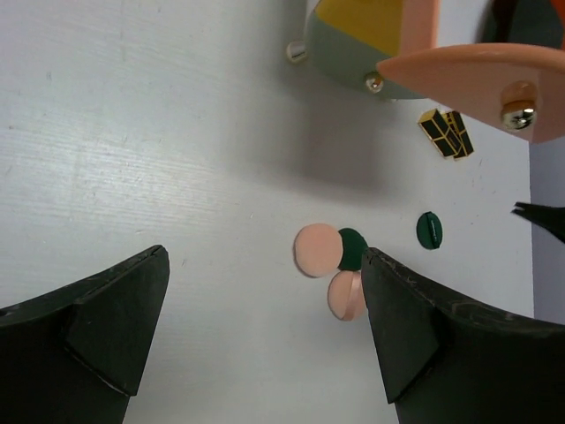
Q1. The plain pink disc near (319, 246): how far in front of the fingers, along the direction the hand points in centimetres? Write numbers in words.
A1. Fourteen centimetres.

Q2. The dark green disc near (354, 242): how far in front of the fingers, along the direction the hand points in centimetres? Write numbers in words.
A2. Sixteen centimetres.

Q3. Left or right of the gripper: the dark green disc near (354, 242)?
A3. Right.

